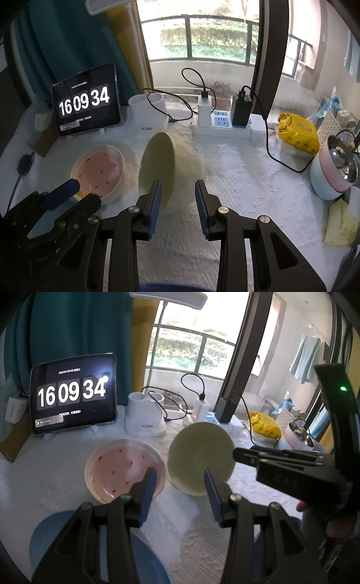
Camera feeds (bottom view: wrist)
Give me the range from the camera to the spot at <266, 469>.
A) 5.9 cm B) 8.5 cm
B)
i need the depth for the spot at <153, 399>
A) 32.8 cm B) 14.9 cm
A)
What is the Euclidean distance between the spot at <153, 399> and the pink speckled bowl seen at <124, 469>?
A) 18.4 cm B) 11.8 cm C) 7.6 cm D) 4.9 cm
A)
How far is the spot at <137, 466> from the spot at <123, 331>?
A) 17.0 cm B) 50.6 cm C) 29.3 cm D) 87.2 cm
C)
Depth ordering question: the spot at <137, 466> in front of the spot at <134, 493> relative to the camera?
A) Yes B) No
B)
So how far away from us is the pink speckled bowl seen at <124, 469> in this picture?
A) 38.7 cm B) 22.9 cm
B)
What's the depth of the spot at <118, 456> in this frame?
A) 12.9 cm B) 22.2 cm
B)
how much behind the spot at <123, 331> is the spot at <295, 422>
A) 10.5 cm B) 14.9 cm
B)
